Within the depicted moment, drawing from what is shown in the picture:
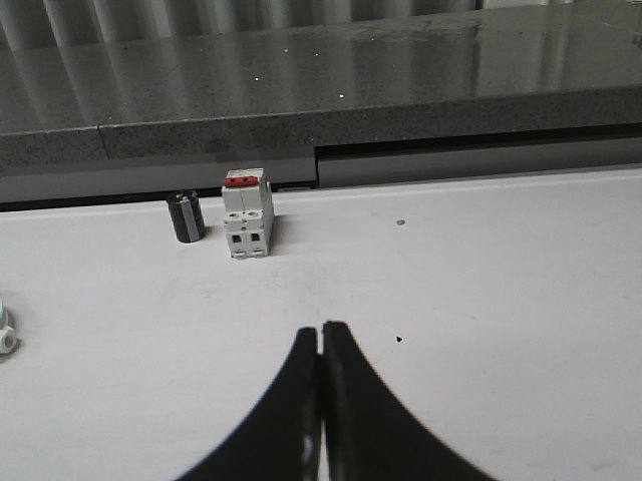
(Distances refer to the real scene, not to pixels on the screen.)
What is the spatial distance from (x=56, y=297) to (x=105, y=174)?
0.185 m

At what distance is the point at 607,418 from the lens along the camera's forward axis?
282 mm

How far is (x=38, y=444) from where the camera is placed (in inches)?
11.98

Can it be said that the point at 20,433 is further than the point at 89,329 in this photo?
No

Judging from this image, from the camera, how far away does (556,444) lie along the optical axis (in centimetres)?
27.2

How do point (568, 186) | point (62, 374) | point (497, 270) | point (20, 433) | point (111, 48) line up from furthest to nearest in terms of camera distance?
point (111, 48)
point (568, 186)
point (497, 270)
point (62, 374)
point (20, 433)

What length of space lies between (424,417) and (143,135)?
0.404 m

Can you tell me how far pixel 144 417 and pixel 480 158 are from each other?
42.6cm

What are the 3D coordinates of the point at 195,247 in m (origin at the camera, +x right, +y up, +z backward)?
(-0.121, -0.018, -0.488)

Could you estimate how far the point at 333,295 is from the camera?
40.3cm

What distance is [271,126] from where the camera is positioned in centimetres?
52.3

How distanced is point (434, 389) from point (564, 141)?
1.180ft

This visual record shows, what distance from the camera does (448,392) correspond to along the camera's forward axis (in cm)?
30.9

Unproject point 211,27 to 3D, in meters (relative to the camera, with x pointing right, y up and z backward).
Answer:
(-0.228, 0.430, -1.062)

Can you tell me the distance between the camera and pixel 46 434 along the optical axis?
1.016 feet

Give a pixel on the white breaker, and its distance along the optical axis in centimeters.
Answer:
[248, 213], 44.9 centimeters

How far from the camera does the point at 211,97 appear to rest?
0.599 m

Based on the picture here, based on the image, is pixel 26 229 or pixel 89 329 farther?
pixel 26 229
